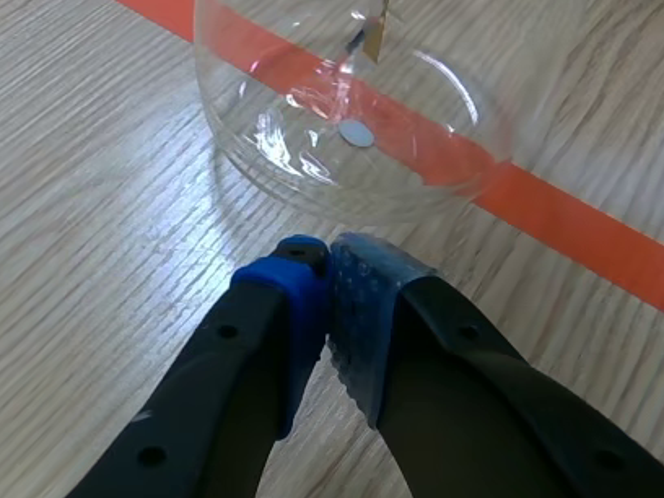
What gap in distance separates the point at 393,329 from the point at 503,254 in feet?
0.210

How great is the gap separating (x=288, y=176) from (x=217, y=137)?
2.6cm

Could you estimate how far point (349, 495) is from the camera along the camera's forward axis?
0.464 feet

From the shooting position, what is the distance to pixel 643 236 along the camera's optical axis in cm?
18.4

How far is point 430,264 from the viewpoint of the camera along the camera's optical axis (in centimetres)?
17.4

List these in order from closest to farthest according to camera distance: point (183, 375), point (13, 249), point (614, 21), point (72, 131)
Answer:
point (183, 375) < point (13, 249) < point (72, 131) < point (614, 21)

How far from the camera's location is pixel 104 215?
0.173 meters

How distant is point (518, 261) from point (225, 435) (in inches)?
4.38

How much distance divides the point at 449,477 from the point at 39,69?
0.574 feet

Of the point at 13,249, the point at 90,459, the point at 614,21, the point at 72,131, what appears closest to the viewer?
the point at 90,459

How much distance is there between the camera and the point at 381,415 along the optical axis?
0.449ft

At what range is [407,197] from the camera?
0.183 metres

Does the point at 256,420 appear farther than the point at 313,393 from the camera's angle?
No

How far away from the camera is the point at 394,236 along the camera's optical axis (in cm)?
17.7

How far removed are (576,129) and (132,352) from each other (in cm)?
14.8

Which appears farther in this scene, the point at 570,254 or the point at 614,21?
the point at 614,21

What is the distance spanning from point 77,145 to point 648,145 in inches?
6.81

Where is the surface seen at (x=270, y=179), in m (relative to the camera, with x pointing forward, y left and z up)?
(0.182, 0.018, 0.020)

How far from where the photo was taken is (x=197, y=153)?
0.611ft

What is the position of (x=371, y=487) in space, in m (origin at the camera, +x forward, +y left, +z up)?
(0.143, -0.009, -0.053)

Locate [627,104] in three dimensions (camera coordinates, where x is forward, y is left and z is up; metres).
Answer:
(0.210, -0.094, 0.046)

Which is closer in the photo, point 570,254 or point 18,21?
point 570,254

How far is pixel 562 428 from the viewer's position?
8.8 cm
